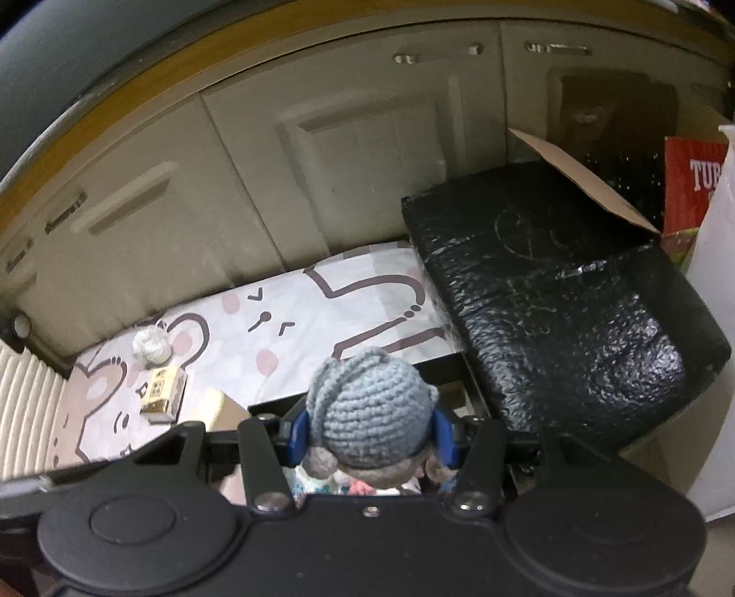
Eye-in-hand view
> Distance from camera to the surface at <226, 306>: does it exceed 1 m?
No
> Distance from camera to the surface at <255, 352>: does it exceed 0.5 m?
No
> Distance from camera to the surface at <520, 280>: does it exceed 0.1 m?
Yes
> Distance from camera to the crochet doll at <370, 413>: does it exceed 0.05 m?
Yes
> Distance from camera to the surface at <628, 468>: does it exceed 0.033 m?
Yes
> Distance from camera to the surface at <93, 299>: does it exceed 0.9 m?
No
